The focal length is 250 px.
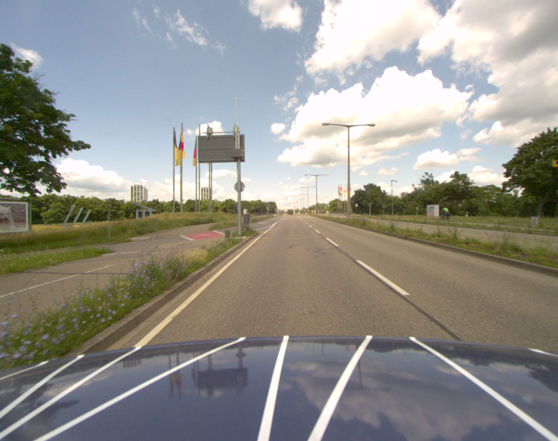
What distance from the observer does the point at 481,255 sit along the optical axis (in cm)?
700

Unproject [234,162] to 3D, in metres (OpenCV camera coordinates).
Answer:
(-2.41, -3.23, 13.59)

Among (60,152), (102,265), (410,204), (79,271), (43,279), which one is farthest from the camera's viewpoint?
(410,204)

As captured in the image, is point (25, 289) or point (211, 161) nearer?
point (25, 289)

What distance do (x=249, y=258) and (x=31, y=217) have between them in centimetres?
5509

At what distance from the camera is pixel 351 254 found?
8.82 meters

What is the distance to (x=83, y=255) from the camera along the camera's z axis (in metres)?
9.25

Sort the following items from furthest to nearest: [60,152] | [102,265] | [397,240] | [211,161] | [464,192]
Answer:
[464,192] → [60,152] → [211,161] → [397,240] → [102,265]

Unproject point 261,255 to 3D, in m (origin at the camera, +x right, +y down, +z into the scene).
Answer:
(-0.65, 1.31, 9.17)

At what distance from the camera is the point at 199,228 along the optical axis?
27301 millimetres

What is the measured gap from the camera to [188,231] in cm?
2486

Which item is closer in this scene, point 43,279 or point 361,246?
point 43,279

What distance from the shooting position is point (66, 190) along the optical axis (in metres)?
17.1

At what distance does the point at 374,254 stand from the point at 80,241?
60.0 ft

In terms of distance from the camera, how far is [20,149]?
1335 centimetres

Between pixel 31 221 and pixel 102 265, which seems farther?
pixel 31 221

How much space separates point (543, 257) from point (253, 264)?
7.40 metres

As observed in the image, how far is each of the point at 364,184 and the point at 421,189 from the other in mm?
16266

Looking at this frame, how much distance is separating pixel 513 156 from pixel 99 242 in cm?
5667

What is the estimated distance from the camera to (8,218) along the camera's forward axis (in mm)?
41374

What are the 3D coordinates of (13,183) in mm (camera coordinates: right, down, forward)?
(-15606, -2183, 14962)

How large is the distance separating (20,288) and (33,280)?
0.62 m

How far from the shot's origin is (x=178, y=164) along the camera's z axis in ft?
183
